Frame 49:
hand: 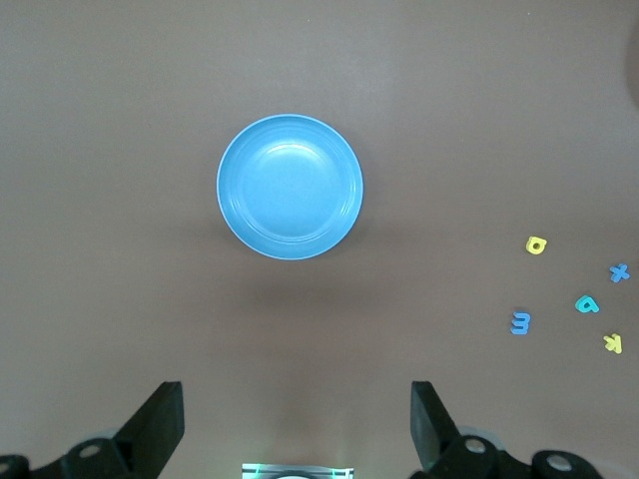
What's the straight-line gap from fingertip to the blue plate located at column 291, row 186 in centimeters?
40.5cm
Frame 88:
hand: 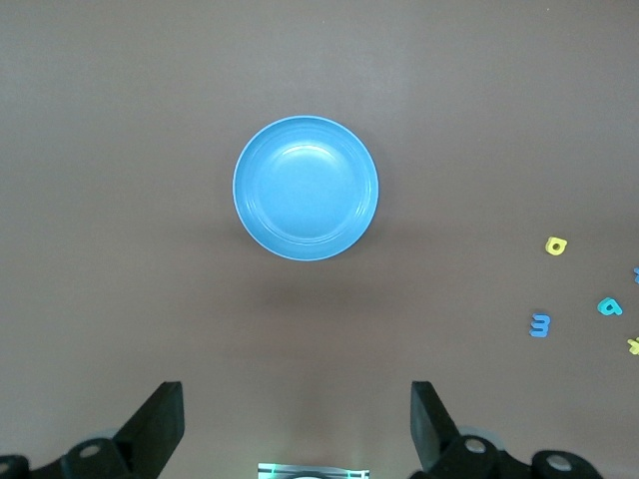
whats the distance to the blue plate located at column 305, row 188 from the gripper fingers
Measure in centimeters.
40.5cm
